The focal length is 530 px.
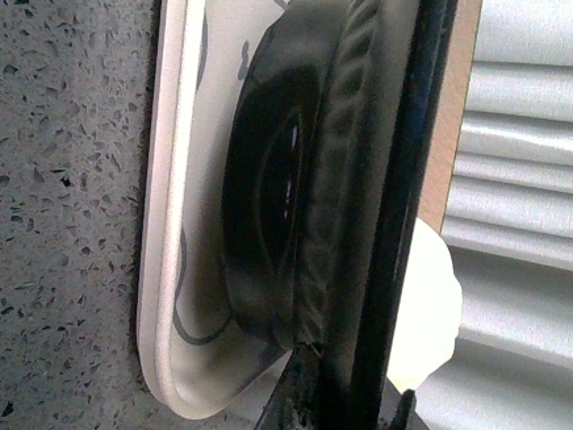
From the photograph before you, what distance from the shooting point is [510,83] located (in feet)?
1.330

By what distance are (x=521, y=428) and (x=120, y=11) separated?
0.480 m

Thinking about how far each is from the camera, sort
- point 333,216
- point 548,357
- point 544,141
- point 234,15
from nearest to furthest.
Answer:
point 333,216
point 234,15
point 544,141
point 548,357

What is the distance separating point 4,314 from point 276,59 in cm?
8.8

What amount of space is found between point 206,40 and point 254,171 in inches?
1.33

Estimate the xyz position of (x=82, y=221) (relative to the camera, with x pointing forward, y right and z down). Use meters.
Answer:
(0.107, -0.042, 0.001)

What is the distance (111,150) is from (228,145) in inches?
1.54

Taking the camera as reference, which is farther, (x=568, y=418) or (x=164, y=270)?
(x=568, y=418)

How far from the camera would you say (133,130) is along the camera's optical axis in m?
0.116

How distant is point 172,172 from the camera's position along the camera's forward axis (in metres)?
0.112

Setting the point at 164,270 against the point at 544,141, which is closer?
the point at 164,270

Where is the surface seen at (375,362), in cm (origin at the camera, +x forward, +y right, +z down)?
(6.8, 1.2, 1.9)

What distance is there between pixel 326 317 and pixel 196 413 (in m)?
0.075

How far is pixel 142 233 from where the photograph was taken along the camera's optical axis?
0.392 ft

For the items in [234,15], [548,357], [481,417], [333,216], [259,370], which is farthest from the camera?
[481,417]

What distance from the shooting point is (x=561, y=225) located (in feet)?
1.319

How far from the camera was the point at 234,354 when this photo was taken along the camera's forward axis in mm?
167

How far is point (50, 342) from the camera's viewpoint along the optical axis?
0.104 m

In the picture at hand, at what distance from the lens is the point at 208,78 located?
0.432ft

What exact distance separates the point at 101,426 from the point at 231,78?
9.5cm

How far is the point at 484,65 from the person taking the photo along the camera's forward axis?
0.415m

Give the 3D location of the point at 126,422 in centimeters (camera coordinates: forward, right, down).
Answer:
(13.4, -4.2, 5.5)

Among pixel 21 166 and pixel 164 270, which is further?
pixel 164 270
